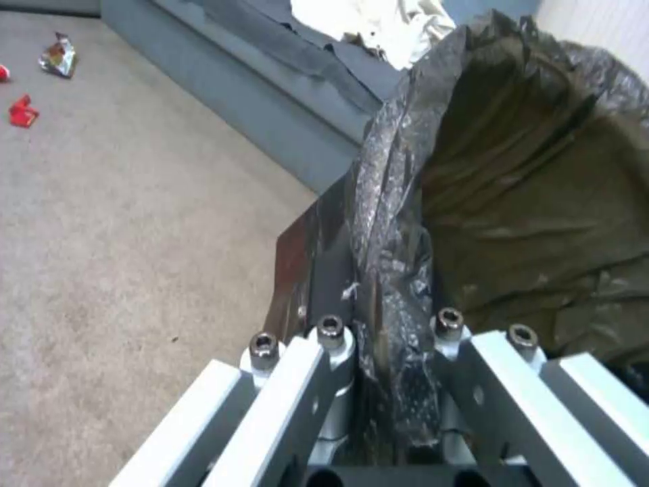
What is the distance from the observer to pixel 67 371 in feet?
1.502

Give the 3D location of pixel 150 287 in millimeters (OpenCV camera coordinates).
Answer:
(-315, 49, 595)

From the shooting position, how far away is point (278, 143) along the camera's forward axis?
1006 mm

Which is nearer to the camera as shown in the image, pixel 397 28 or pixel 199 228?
pixel 199 228

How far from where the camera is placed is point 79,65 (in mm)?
1089

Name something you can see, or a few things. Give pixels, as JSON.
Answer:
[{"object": "trash can", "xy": [534, 203]}]

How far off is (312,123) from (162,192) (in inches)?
15.93

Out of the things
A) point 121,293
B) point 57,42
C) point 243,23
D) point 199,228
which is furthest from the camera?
point 57,42

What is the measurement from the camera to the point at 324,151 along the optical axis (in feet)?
2.988

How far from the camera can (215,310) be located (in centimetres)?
60.8

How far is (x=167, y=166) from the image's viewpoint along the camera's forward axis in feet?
2.822

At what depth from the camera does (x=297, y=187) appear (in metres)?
0.974

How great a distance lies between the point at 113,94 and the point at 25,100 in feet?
0.721

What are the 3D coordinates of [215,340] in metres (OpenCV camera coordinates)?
(-0.188, 0.115, 0.568)

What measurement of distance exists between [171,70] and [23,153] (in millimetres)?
600

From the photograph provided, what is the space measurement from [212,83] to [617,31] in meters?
1.324

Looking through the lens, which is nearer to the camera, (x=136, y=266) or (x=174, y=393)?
(x=174, y=393)

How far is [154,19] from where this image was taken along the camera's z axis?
1.187 metres
